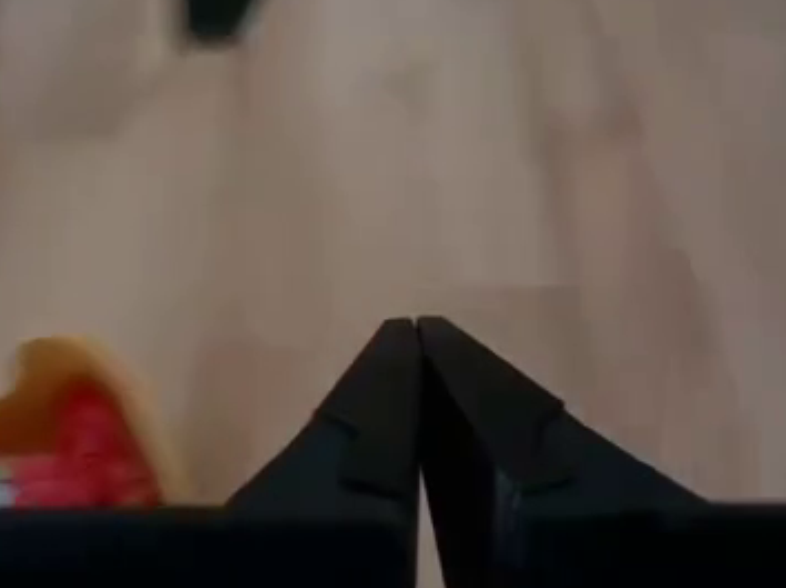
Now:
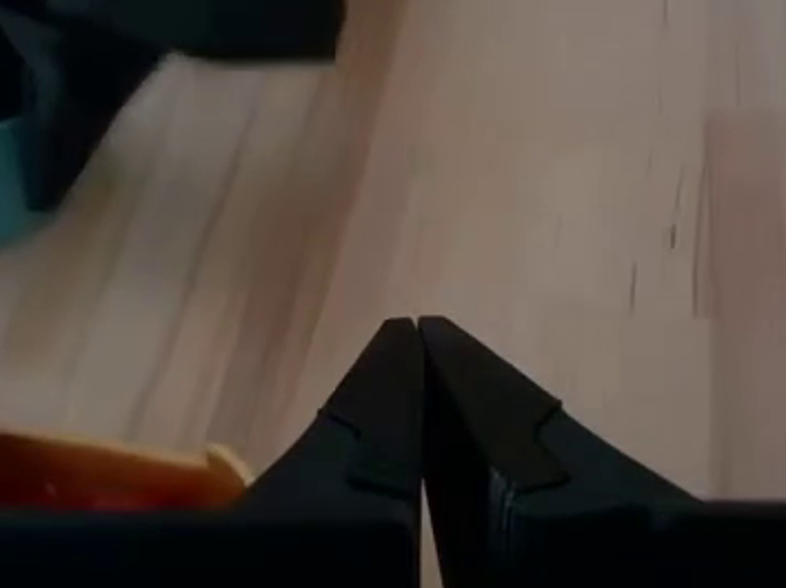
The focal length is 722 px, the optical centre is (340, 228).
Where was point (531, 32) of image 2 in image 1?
[73, 267]
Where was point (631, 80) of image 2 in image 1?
[155, 319]
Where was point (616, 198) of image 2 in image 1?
hidden
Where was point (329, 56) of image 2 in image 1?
moved
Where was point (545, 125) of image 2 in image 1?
hidden
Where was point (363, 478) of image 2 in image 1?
on the gripper
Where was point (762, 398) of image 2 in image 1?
out of view
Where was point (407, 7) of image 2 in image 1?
out of view
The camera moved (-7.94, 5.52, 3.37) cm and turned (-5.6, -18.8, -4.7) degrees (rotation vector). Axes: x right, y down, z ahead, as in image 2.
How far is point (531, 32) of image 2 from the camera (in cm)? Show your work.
Match in image 1: (73, 267)
Lens distortion: small
Without the rotation = (73, 267) rotated by (5.6, 18.8, 4.7) degrees = (322, 184)
Shift in x = 322 - 531 = -209 px
Pixels from centre = 322 - 340 = -18 px
Depth = (focal length · move right - pixels from centre · move ahead) / shift = (722 · (-7.94) - (-18) · 3.37) / (-209) = (-5732.68 - (-60.66)) / (-209) = -5672.02 / (-209) = 27.1 cm
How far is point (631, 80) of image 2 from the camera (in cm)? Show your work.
Match in image 1: (155, 319)
Lens distortion: small
Without the rotation = (155, 319) rotated by (5.6, 18.8, 4.7) degrees = (393, 241)
Shift in x = 393 - 631 = -238 px
Pixels from centre = 393 - 340 = 53 px
Depth = (focal length · move right - pixels from centre · move ahead) / shift = (722 · (-7.94) - 53 · 3.37) / (-238) = (-5732.68 - 178.61) / (-238) = -5911.29 / (-238) = 24.8 cm
